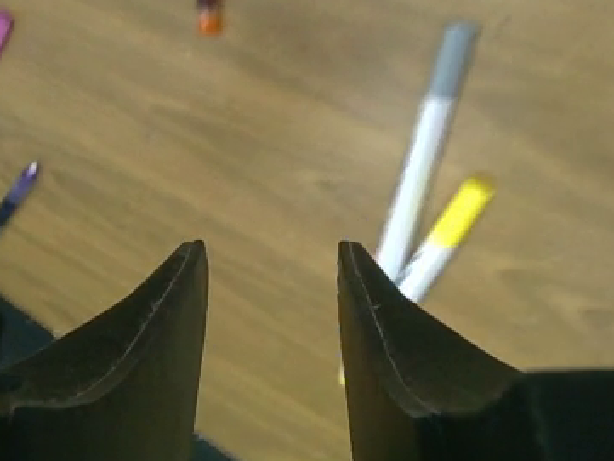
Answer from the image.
[INFO] camera depth of point x=157, y=230: 0.37 metres
[INFO] depth to point x=502, y=315: 0.29 metres
[INFO] depth at point x=470, y=187: 0.28 metres
[INFO] lens-to-point x=546, y=215 distance: 0.27 metres
